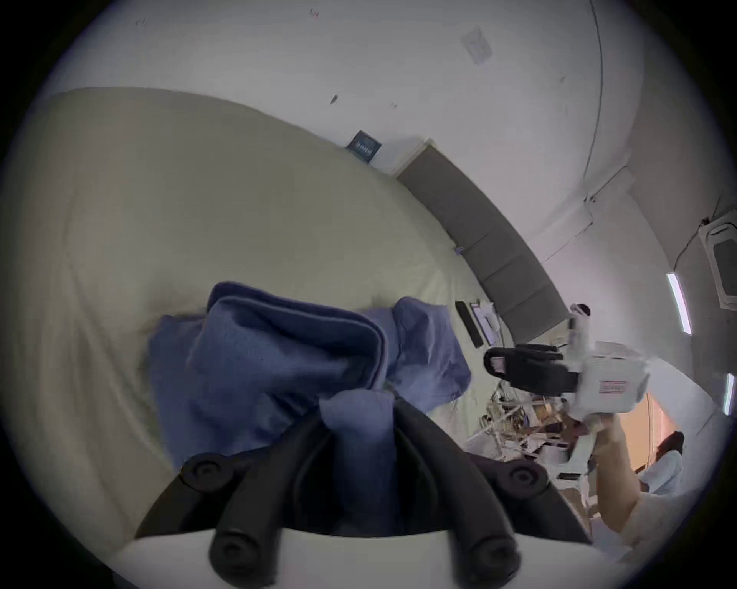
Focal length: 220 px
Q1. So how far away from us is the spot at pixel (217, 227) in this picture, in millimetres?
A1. 206

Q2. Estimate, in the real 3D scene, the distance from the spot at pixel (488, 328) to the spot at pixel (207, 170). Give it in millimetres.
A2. 861

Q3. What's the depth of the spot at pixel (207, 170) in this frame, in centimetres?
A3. 23.4

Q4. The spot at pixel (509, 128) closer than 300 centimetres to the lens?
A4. Yep.

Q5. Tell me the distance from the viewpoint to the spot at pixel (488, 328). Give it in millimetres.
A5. 687

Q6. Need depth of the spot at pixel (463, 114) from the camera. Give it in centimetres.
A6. 94.6

